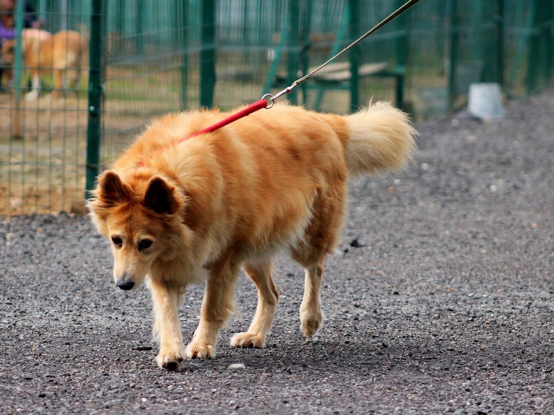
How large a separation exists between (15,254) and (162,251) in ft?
16.0

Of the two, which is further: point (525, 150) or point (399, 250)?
point (525, 150)

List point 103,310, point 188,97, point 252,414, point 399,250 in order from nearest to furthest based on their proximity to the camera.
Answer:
point 252,414 → point 103,310 → point 399,250 → point 188,97

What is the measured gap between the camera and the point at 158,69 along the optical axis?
53.3ft

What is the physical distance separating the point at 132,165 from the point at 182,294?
0.85 m

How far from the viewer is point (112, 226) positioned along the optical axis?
25.6 feet

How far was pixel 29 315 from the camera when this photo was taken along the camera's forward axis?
986cm

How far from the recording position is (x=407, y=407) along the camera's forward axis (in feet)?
23.4

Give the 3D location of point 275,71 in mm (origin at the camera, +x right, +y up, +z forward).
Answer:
(-22, 1828, 21254)

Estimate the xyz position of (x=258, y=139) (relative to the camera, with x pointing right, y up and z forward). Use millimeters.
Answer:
(-107, 382, 8961)

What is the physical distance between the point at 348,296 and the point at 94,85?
4.39 m

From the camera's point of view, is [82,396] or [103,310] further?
[103,310]

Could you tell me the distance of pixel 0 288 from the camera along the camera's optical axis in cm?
1092

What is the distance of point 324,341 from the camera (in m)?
9.25

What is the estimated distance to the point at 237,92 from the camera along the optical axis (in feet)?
64.4

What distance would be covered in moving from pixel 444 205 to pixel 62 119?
369 inches

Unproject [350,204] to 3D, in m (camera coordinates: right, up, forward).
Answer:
(0.77, 0.03, 16.57)

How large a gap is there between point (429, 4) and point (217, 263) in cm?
1939

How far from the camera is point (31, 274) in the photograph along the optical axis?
38.2ft

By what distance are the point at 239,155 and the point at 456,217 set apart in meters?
7.49

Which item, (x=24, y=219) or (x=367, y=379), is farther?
(x=24, y=219)

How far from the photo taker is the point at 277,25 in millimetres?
21490

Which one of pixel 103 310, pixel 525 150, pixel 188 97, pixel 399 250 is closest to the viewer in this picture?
pixel 103 310
